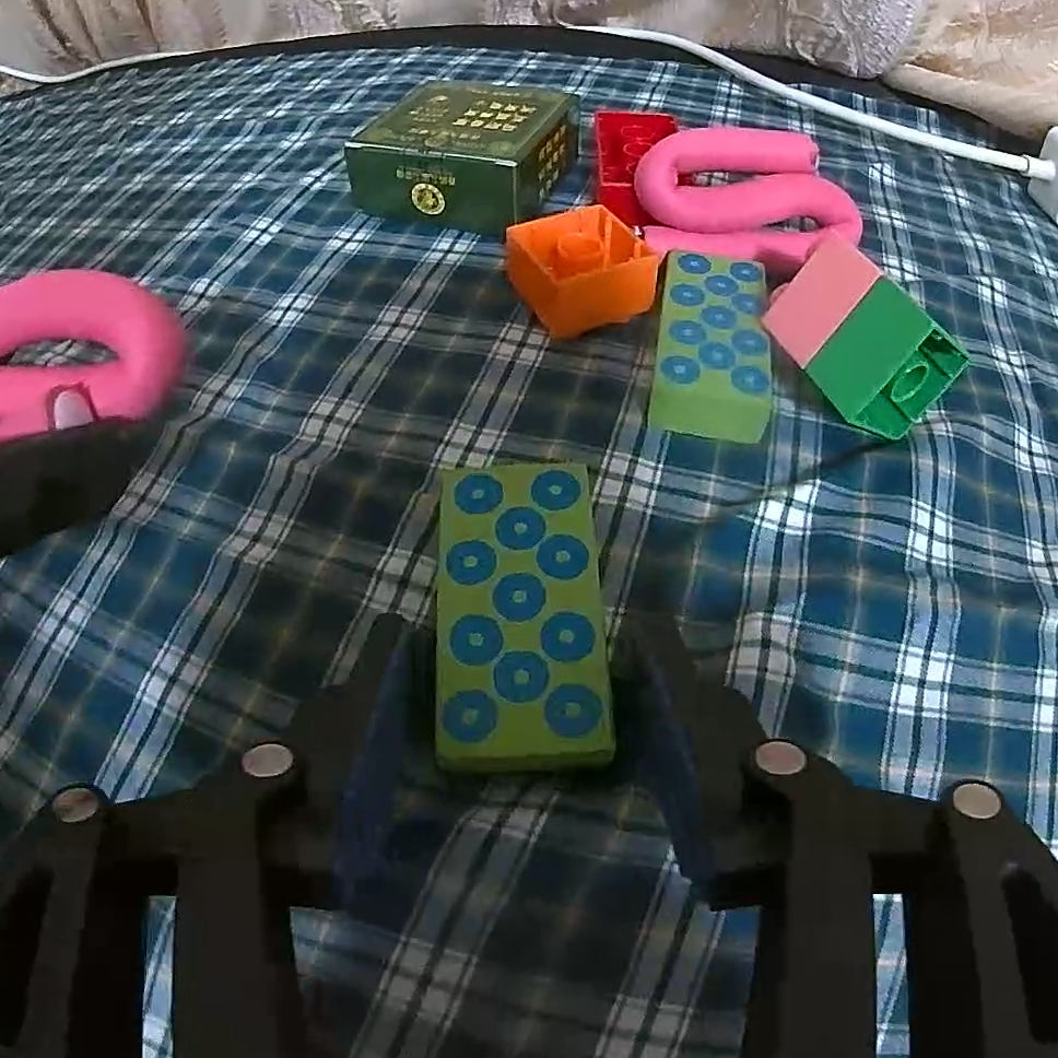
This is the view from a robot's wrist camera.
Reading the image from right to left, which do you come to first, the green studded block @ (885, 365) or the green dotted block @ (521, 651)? the green studded block
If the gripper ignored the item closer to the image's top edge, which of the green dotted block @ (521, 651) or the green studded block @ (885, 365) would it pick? the green dotted block
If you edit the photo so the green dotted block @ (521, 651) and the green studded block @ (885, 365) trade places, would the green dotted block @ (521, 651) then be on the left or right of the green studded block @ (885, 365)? right
